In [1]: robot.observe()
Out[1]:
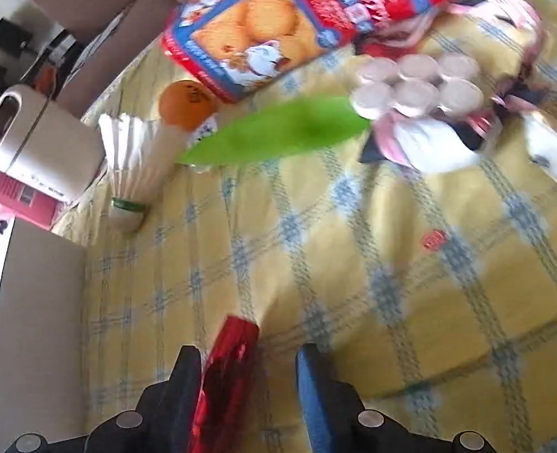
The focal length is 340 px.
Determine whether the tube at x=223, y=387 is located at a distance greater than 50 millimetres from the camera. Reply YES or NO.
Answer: YES
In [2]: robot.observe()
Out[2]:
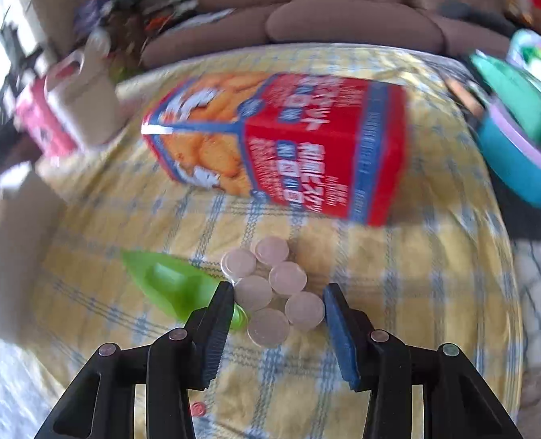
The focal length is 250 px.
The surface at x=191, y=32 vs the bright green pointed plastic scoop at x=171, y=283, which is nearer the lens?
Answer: The bright green pointed plastic scoop at x=171, y=283
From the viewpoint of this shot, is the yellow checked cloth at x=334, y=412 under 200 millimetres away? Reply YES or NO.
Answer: YES
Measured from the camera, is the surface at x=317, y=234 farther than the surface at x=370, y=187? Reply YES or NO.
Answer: YES
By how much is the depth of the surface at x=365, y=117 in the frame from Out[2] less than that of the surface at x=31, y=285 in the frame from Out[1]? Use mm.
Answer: 100 millimetres
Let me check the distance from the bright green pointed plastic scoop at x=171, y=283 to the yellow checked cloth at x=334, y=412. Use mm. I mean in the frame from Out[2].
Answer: Approx. 121 millimetres
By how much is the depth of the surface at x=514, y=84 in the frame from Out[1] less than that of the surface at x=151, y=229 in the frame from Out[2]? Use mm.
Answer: 66 millimetres
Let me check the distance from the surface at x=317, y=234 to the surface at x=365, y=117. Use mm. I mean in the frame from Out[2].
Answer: Approx. 75 millimetres
